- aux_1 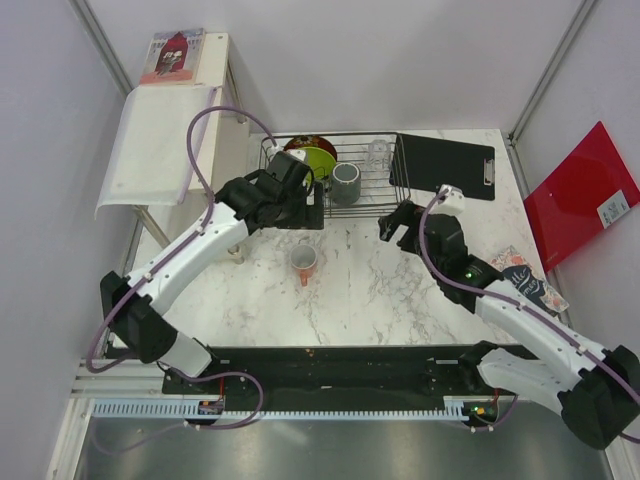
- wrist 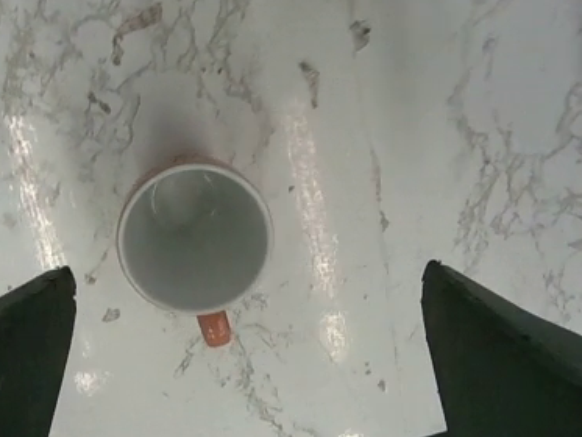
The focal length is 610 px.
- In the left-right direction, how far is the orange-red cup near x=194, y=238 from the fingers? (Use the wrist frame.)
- 3.1 centimeters left
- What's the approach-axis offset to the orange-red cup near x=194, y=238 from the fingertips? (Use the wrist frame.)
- About 12.1 centimeters
